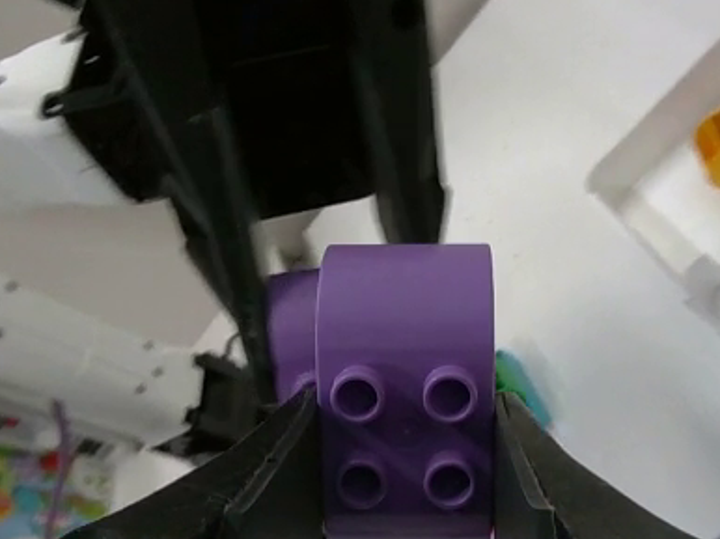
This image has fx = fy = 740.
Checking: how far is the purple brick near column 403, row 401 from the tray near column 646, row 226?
40.8cm

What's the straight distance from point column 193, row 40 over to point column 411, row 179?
6.0cm

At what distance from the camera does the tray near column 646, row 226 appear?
48.6cm

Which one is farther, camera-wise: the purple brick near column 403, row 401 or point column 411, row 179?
point column 411, row 179

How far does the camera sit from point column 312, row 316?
16.4cm

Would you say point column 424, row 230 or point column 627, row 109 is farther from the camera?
point column 627, row 109

